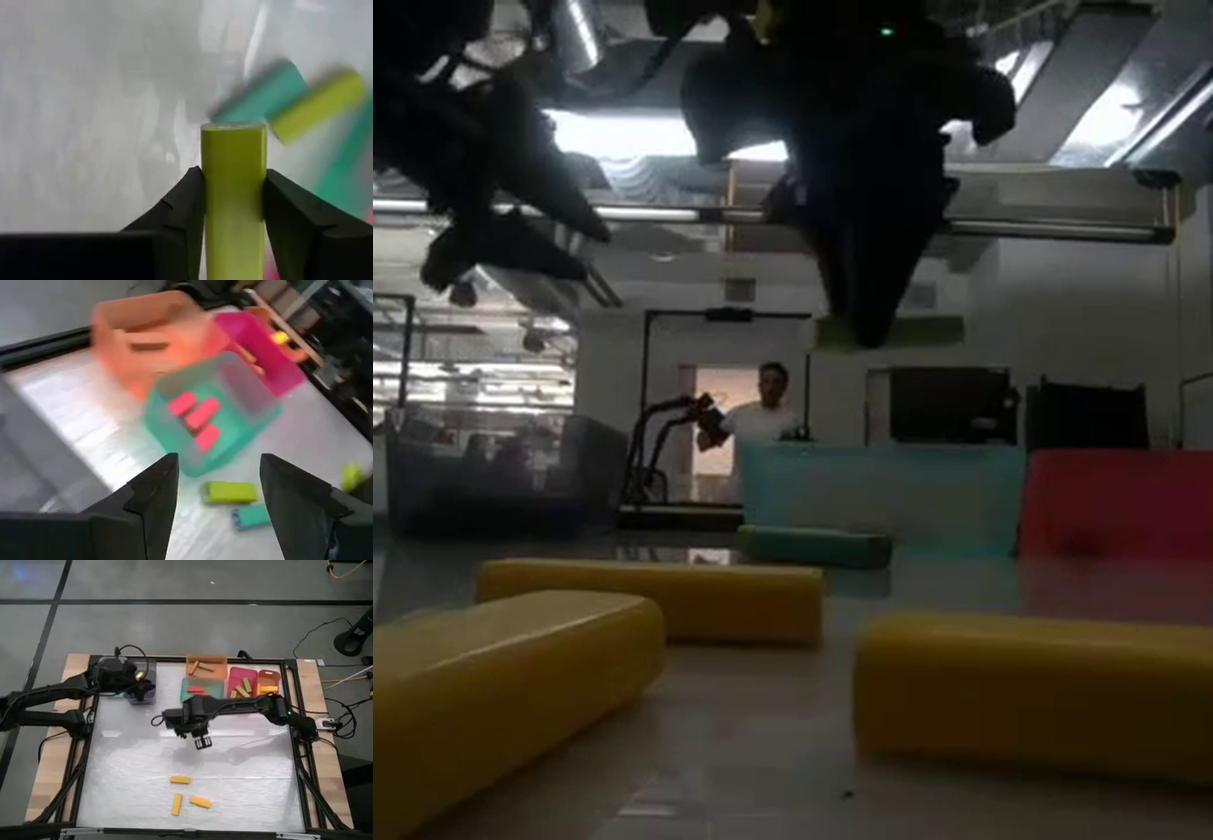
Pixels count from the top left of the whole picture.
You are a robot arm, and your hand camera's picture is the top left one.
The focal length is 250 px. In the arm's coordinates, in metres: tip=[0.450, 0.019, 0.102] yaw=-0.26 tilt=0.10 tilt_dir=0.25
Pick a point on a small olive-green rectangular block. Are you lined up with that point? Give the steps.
Small olive-green rectangular block: at (233, 193)
Going straight down, the gripper lands at: (226, 183)
Offset right in the image: about -0.001 m
Offset up in the image: about 0.003 m
Image right, in the arm's axes = (cos(yaw), sin(yaw)) = (cos(-0.26), sin(-0.26)) = (0.966, -0.257)
Image up, in the arm's axes = (-sin(yaw), cos(yaw)) = (0.257, 0.966)
Move = offset right * image right + offset up * image up = -0.001 * (0.966, -0.257) + 0.003 * (0.257, 0.966) = (0.000, 0.003) m
Target = tip + move = (0.450, 0.019) + (0.000, 0.003) = (0.450, 0.022) m
Length of the move = sqrt(0.000^2 + 0.003^2) = 0.003 m
Lined up (within 0.02 m)? 0.003 < 0.02, so yes
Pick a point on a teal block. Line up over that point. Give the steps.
Teal block: at (262, 92)
Going straight down, the gripper lands at: (226, 183)
Offset right in the image: about 0.043 m
Offset up in the image: about 0.027 m
Image right, in the arm's axes = (cos(yaw), sin(yaw)) = (cos(-0.26), sin(-0.26)) = (0.966, -0.257)
Image up, in the arm's axes = (-sin(yaw), cos(yaw)) = (0.257, 0.966)
Move = offset right * image right + offset up * image up = 0.043 * (0.966, -0.257) + 0.027 * (0.257, 0.966) = (0.048, 0.015) m
Target = tip + move = (0.450, 0.019) + (0.048, 0.015) = (0.498, 0.034) m
Length of the move = sqrt(0.048^2 + 0.015^2) = 0.050 m
Already lined up (within 0.02 m)? 0.050 >= 0.02, so no
